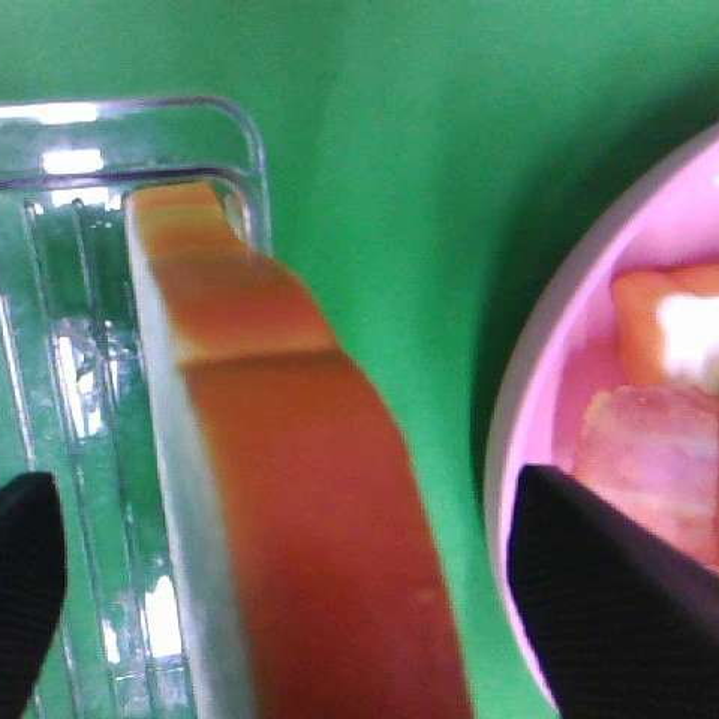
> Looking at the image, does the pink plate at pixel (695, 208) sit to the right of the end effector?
Yes
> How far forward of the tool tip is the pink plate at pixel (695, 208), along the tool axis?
8.1 centimetres
